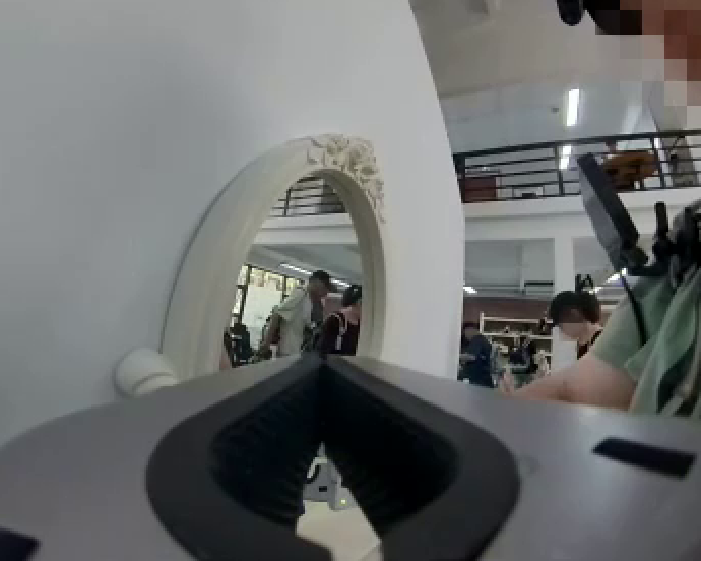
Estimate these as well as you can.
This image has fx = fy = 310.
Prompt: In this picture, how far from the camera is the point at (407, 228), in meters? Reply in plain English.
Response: The distance between the lens and the point at (407, 228) is 0.985 m.

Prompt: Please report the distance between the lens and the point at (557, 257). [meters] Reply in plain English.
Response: The z-distance from the camera to the point at (557, 257) is 2.982 m.

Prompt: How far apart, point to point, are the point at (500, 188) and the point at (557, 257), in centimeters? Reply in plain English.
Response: A straight line from the point at (500, 188) to the point at (557, 257) would be 108.5 cm long.

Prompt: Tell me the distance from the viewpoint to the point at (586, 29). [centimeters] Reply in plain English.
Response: From where the picture was taken, the point at (586, 29) is about 281.0 cm away.

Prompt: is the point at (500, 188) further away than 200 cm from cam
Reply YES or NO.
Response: YES

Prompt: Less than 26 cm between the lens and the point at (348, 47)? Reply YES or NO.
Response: NO

